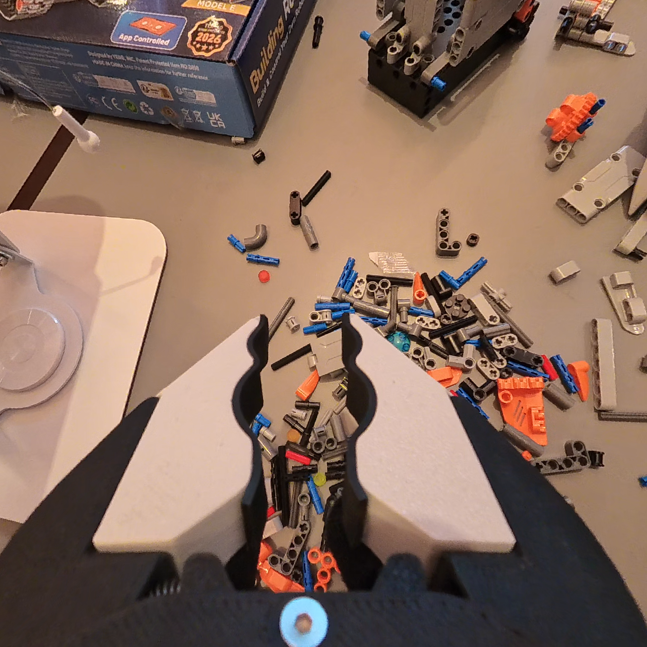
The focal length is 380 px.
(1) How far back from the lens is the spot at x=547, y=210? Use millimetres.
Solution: 271
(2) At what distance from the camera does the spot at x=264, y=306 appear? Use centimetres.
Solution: 26.9
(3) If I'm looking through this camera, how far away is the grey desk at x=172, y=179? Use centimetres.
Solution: 31.1
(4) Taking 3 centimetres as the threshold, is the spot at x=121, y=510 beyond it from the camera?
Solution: Yes.
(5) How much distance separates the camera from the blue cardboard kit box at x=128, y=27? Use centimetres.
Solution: 27.9
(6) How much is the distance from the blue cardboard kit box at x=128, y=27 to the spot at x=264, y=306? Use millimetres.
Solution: 214
